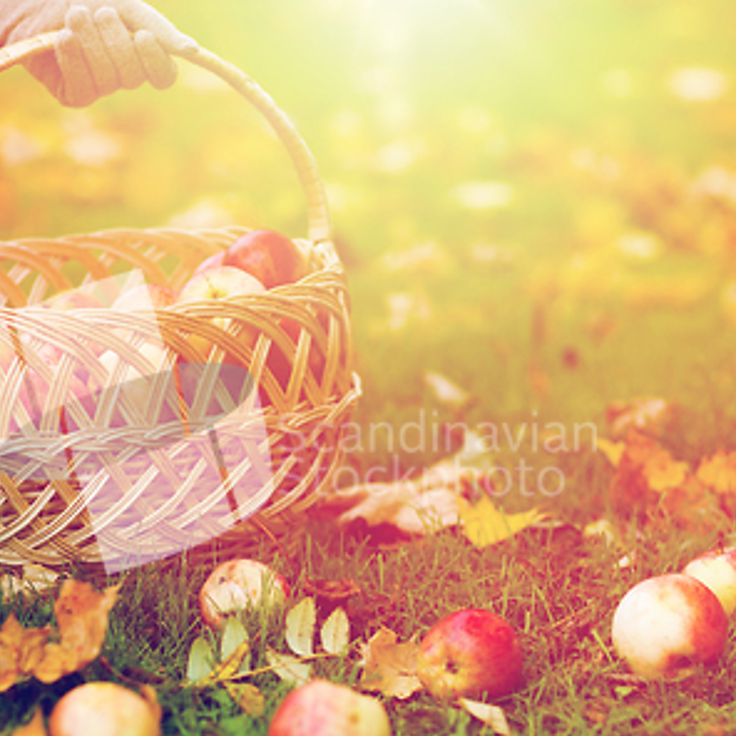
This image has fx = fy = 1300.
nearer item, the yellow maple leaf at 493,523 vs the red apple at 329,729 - The red apple.
